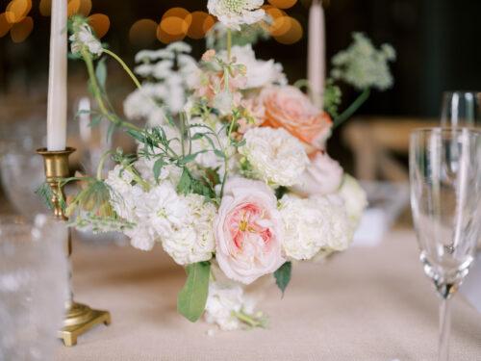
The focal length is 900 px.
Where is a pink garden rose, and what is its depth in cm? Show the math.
Position in the image: (248, 231)
Endpoints: (247, 179), (248, 283)
Apparent size = sqrt((248 - 247)^2 + (283 - 179)^2) = 104 px
True size: about 8.6 cm
Depth = focal length * true size / apparent size = 900 * 8.6 / 104 = 74.4 cm
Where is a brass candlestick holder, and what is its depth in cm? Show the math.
Position in the image: (73, 309)
Endpoints: (52, 151), (75, 344)
Apparent size = sqrt((75 - 52)^2 + (344 - 151)^2) = 194 px
True size: about 17.0 cm
Depth = focal length * true size / apparent size = 900 * 17.0 / 194 = 78.9 cm
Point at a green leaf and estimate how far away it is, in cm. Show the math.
Position in the image: (194, 291)
Endpoints: (188, 319), (201, 262)
Apparent size = sqrt((201 - 188)^2 + (319 - 262)^2) = 58 px
True size: about 4.9 cm
Depth = focal length * true size / apparent size = 900 * 4.9 / 58 = 76.0 cm
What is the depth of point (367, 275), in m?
0.999
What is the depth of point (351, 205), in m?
0.899
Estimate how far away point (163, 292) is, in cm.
93.7
